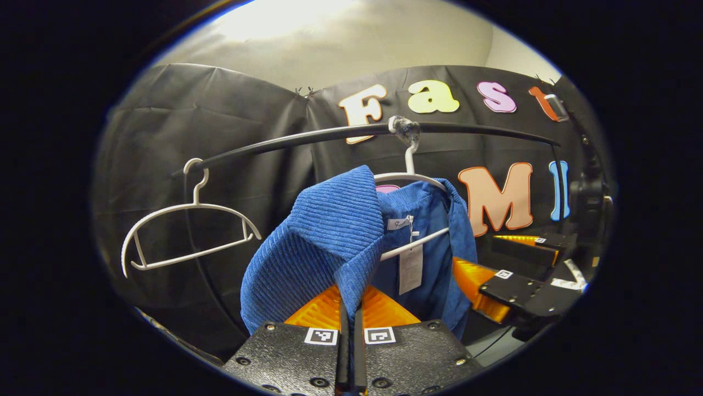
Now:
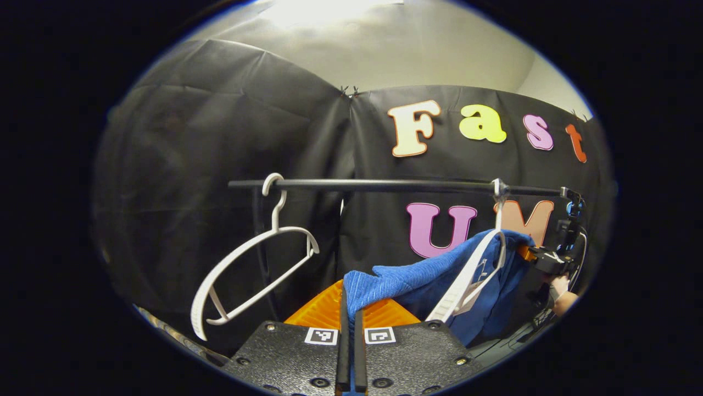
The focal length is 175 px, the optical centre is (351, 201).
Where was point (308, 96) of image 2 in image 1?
[259, 101]
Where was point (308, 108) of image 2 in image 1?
[259, 112]
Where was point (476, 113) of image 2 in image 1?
[425, 88]
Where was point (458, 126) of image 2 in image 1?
[407, 103]
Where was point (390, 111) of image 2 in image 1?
[340, 102]
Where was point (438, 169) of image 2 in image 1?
[392, 149]
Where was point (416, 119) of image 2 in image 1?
[364, 104]
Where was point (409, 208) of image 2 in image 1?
hidden
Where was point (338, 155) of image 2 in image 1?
[295, 152]
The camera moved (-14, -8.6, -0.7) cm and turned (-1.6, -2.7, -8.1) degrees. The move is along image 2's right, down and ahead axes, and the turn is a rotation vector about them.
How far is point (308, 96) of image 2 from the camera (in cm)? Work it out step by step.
In image 1: (259, 101)
Lens distortion: too large to triangulate
Depth by eye ≈ 65.3 cm
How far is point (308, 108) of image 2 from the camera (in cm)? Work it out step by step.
In image 1: (259, 112)
Lens distortion: too large to triangulate
Depth by eye ≈ 65.8 cm
